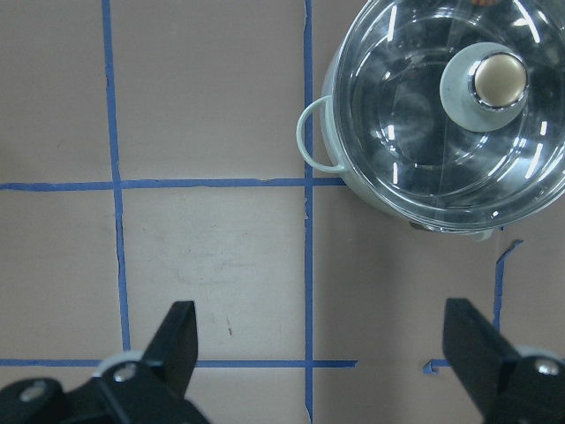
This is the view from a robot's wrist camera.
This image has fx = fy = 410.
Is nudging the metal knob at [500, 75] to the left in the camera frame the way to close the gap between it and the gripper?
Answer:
Yes.
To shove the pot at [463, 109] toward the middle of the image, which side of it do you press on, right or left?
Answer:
Right.
